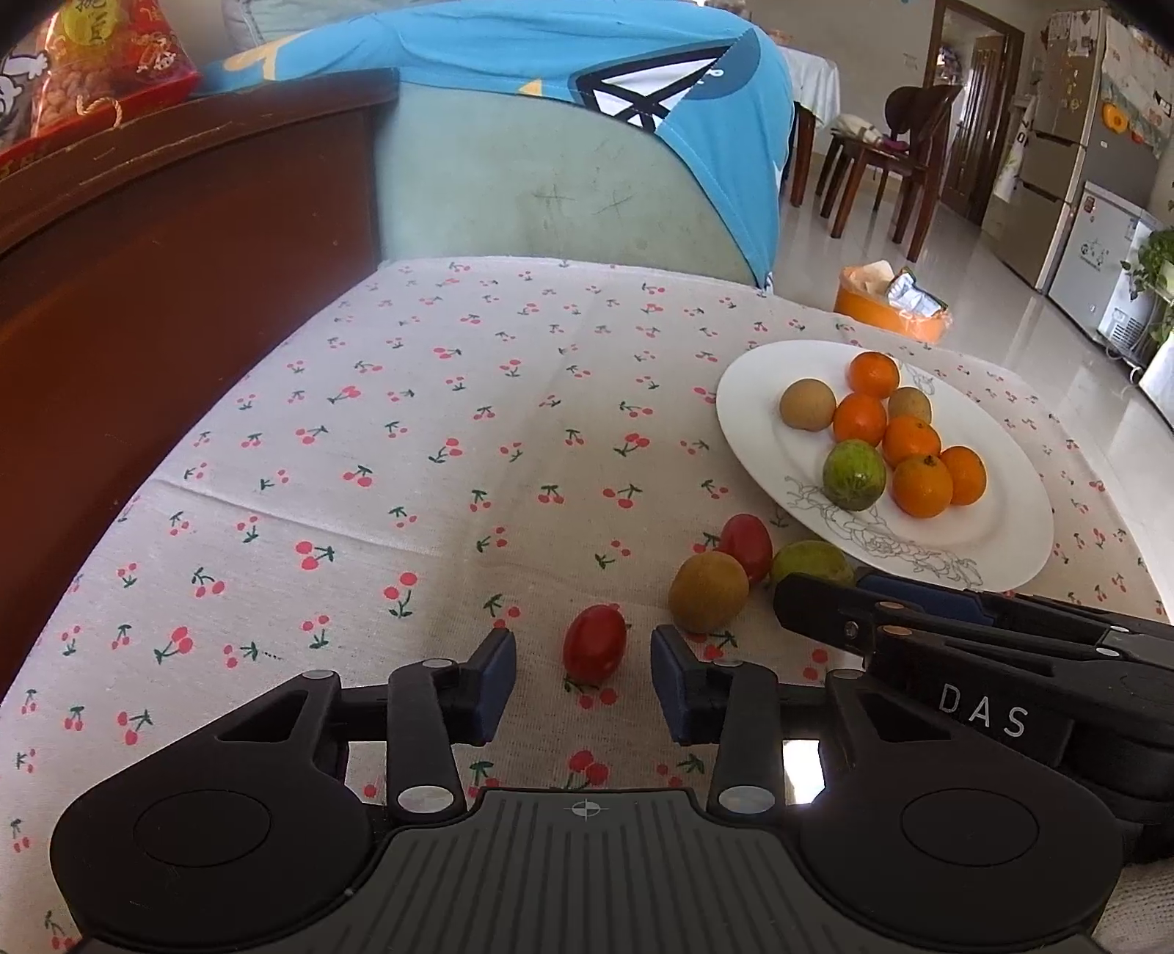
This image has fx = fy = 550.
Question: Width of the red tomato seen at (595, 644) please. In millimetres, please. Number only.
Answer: 19

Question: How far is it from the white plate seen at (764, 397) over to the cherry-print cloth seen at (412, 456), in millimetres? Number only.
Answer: 182

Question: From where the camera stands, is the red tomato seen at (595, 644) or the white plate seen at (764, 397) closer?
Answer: red tomato

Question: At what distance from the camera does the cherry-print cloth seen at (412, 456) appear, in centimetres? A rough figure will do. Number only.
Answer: 24

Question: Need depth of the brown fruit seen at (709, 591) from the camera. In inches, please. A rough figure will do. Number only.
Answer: 7

